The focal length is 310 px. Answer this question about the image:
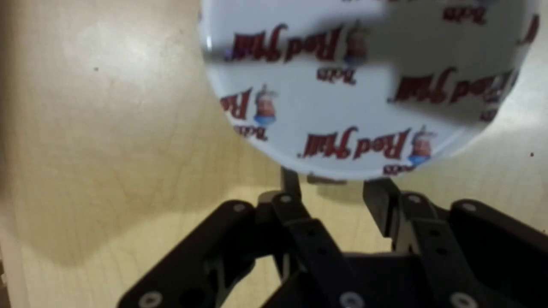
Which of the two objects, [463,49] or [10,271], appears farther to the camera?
[10,271]

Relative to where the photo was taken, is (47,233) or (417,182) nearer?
(417,182)

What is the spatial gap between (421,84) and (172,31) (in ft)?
0.451

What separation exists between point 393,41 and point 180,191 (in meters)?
0.158

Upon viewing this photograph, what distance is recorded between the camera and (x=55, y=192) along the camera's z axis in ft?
0.704

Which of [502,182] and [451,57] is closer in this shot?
[451,57]

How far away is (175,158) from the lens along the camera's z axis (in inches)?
7.82

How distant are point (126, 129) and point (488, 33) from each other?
0.188 m

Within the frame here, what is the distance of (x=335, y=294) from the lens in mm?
71

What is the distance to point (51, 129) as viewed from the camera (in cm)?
20.1

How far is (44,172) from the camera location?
8.30 inches

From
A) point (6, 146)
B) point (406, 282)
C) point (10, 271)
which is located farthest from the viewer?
point (10, 271)

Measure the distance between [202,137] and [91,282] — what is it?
14.5cm

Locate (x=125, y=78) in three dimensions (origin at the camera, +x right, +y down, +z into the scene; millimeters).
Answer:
(-89, -45, 186)

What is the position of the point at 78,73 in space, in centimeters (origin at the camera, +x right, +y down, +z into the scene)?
(-11.8, -4.9, 18.8)

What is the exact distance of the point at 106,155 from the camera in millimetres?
202

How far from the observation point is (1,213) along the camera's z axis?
225 millimetres

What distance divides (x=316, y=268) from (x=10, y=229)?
0.253m

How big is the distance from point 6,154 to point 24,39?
78 millimetres

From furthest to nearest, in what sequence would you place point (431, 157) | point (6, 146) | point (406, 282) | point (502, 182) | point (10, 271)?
point (10, 271), point (6, 146), point (502, 182), point (431, 157), point (406, 282)

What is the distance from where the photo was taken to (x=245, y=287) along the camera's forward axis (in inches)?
8.75

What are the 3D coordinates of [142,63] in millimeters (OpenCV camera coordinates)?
(-77, -53, 183)

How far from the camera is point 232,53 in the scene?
100 millimetres
